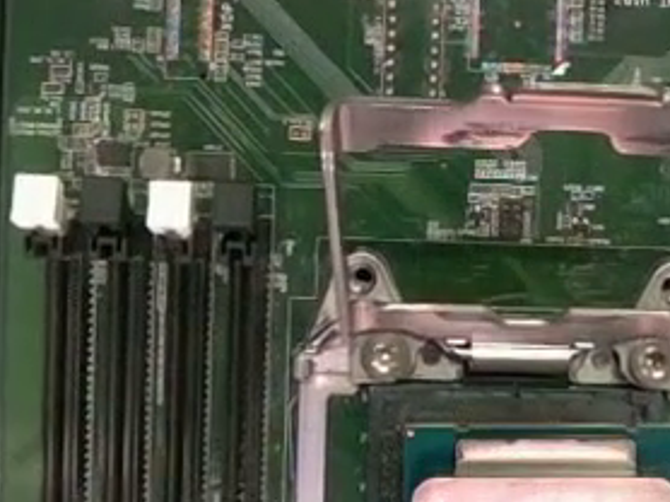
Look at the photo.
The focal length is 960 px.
Is the socket at (473, 409) less than 400 mm out from the lens? Reply YES or NO.
Answer:
YES.
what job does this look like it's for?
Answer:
Probably CPU installation or removal on a motherboard
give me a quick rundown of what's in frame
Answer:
Close-up of a green circuit board. On the left are four long dark slots with alternating white and black latches at their top ends. On the right is a metal retention frame with a lever and screws, around a processor with a metal lid that's cut off by the bottom edge.
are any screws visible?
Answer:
Yes, on the metal frame
Please give distance of the green motherboard at (444, 25) from the point at (565, 121).
Answer:
I get 28 mm.
